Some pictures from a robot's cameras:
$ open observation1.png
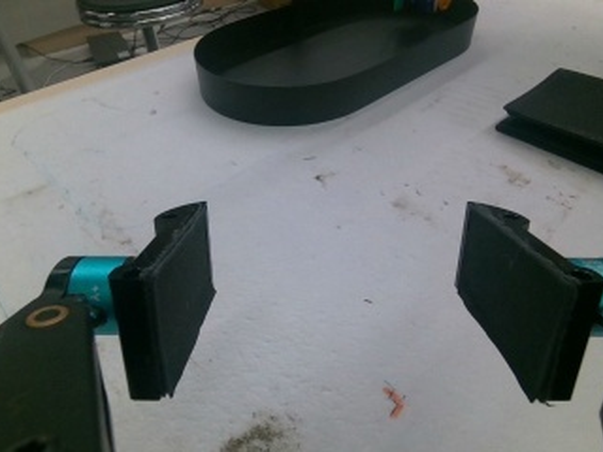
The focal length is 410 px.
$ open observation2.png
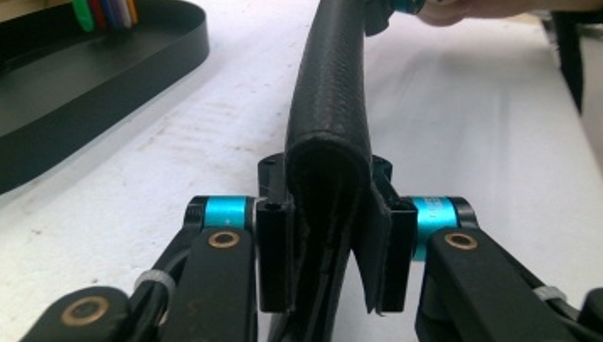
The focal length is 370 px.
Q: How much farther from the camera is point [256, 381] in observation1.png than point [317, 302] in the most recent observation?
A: 6 cm
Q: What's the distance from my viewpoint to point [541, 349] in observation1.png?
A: Approximately 8 cm
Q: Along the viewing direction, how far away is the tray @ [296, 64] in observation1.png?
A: Approximately 37 cm
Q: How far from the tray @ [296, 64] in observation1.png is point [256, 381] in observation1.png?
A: Approximately 30 cm
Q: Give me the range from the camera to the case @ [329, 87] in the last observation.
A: Approximately 10 cm
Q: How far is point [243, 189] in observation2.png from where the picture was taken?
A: Approximately 20 cm
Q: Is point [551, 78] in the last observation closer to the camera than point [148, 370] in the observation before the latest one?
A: No
